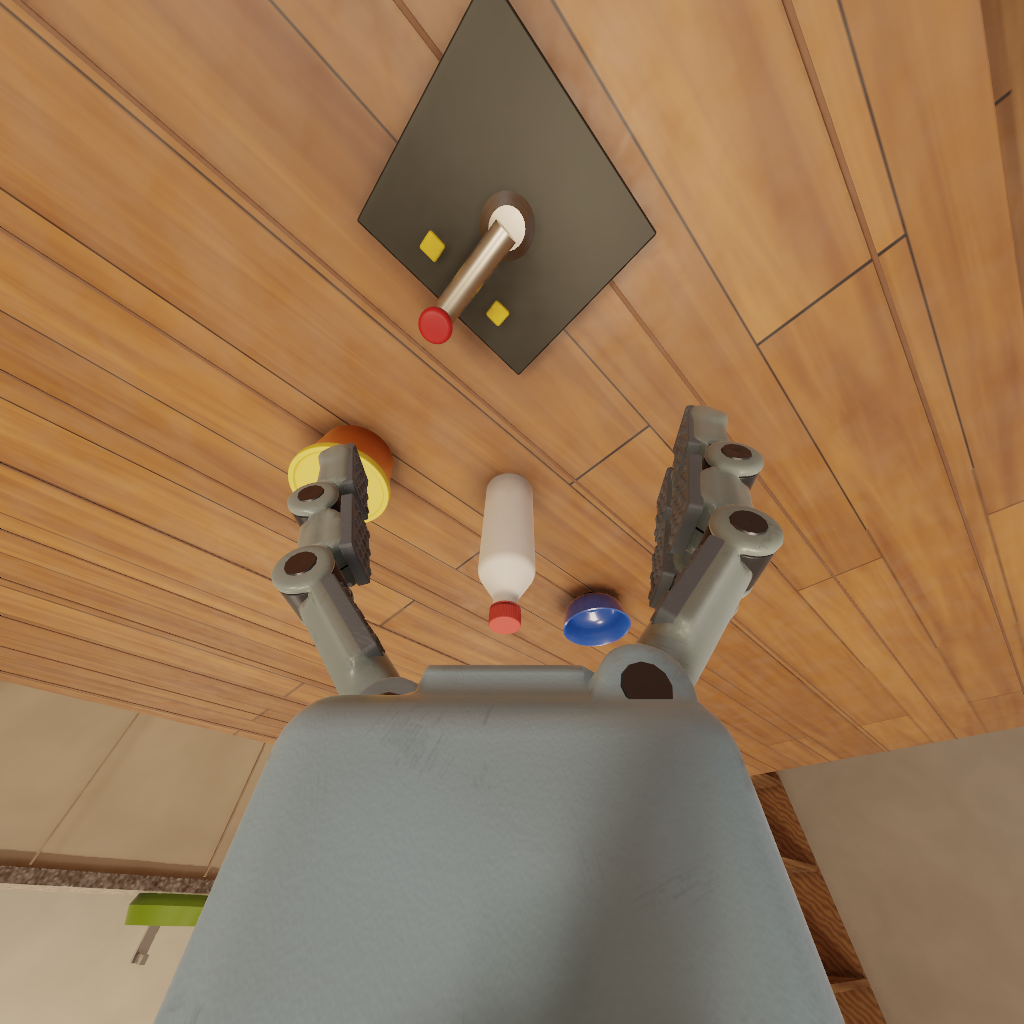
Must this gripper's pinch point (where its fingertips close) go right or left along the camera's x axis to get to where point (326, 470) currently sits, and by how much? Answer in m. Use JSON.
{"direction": "left", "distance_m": 0.065}

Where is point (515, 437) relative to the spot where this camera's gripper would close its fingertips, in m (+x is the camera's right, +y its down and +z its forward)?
(0.003, -0.067, 0.290)

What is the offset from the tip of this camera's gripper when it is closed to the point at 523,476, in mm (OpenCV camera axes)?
(14, -25, 328)

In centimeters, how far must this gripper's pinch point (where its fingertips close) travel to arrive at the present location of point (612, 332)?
27.8

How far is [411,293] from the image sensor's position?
13.27 inches

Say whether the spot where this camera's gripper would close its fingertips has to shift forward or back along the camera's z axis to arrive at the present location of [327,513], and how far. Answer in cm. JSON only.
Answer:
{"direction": "back", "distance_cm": 3.4}

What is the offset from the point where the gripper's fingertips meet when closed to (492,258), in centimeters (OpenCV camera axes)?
(-1.5, -16.9, 13.1)

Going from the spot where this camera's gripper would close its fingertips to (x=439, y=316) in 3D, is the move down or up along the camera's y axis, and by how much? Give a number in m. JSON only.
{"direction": "up", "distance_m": 0.136}

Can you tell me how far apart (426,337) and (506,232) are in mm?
96

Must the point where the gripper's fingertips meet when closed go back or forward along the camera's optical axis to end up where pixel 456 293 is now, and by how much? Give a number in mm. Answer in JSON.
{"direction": "forward", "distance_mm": 147}

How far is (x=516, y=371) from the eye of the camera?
1.217ft

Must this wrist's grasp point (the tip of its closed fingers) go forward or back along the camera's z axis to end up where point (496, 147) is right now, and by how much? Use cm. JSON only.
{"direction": "forward", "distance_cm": 12.0}

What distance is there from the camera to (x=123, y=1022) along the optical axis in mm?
2434

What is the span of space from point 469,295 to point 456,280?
0.045 feet

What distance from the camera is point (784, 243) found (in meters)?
0.308

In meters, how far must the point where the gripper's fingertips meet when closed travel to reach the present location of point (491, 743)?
0.108

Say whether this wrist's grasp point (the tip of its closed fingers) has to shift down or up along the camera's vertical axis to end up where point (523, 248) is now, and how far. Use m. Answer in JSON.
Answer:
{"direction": "up", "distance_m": 0.190}

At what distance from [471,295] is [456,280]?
0.015 meters

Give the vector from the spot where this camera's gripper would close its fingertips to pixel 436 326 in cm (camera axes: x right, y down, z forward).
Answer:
(-6.2, -13.1, 15.6)

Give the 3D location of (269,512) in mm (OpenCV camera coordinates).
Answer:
(-342, 1, 522)
